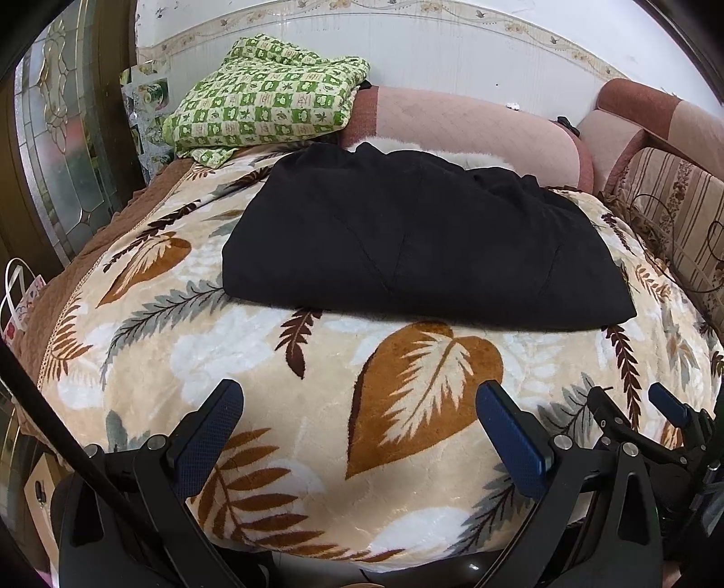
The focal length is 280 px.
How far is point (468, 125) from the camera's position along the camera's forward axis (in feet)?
1.88

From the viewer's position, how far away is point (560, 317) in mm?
232

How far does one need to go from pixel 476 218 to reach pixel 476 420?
6.82 inches

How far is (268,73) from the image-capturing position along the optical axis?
19.06 inches

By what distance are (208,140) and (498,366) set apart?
77.0 cm

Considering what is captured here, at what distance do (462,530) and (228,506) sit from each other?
0.17 meters

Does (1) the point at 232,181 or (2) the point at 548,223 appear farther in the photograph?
(1) the point at 232,181

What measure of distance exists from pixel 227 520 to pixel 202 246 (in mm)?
328

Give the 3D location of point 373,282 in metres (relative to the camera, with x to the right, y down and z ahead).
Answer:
(0.011, -0.016, 0.227)

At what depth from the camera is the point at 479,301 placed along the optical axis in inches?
8.86

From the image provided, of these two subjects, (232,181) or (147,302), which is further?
(232,181)

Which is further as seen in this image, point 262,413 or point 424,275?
point 424,275

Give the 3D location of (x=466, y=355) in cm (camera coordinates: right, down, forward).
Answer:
(9.5, 4.7, 23.3)

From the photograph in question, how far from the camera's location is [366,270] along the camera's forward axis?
8.88 inches

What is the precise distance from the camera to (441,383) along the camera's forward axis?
0.688ft

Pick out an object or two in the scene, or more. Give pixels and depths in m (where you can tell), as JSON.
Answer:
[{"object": "bag", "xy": [18, 299]}, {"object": "green checked quilt", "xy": [267, 100], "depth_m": 0.484}, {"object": "glass door", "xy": [59, 149]}, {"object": "large black garment", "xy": [416, 240], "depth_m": 0.225}, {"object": "pink bolster", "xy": [457, 122], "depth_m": 0.575}]

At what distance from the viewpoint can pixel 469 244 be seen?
22.3cm

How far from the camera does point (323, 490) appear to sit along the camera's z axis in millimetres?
157
